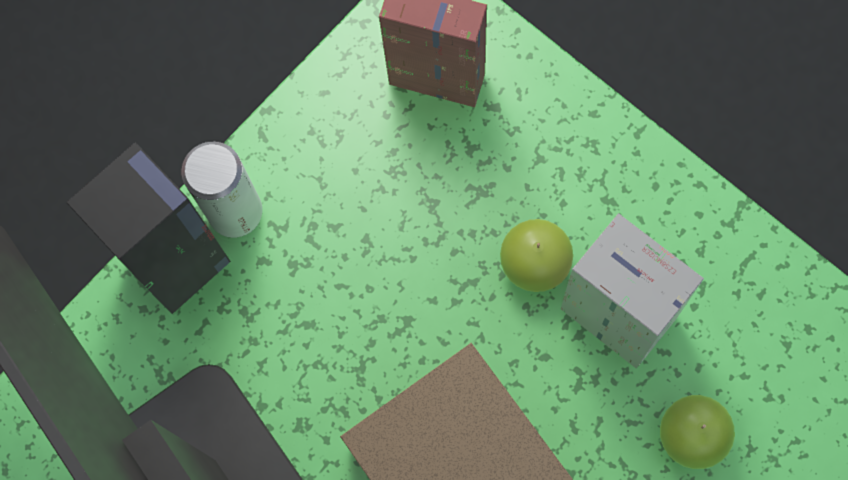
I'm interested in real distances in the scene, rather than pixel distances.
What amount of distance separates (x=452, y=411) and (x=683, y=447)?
20.7cm

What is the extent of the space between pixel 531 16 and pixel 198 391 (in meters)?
1.271

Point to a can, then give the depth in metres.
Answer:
[222,189], 1.224 metres

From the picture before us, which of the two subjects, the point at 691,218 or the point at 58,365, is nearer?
the point at 58,365

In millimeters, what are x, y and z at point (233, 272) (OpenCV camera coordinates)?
(-181, 31, 1343)

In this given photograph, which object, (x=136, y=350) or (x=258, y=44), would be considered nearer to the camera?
(x=136, y=350)

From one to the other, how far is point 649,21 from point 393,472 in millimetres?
1380

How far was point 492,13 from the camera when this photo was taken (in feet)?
4.604

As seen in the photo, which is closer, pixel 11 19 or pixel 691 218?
pixel 691 218

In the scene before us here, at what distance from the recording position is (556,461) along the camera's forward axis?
3.919 feet

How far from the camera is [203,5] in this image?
95.35 inches

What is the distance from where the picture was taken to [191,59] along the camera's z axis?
7.864 ft

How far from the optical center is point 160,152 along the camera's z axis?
2.356m

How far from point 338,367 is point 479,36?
0.332m

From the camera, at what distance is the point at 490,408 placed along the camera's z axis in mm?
1208

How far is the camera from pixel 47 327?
3.478 ft

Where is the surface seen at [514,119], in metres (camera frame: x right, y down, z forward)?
(0.088, -0.117, 1.374)

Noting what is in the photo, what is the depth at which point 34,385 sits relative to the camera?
84.8cm
